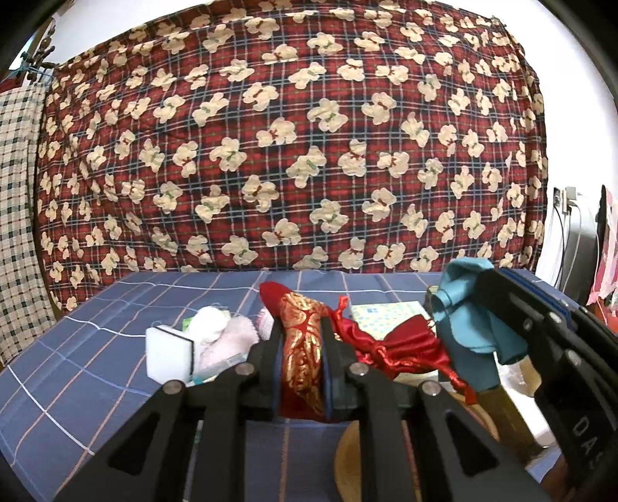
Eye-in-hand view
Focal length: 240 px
What's the depth of the spot at 452,224 in this frame?
A) 2.448 m B) 0.837 m C) 1.431 m D) 0.489 m
=> D
What's the depth of the spot at 270,347 in this frame?
A) 0.091 m B) 0.053 m
=> A
What's the depth of the spot at 421,160 in this frame?
A) 0.431 m B) 0.289 m
=> A
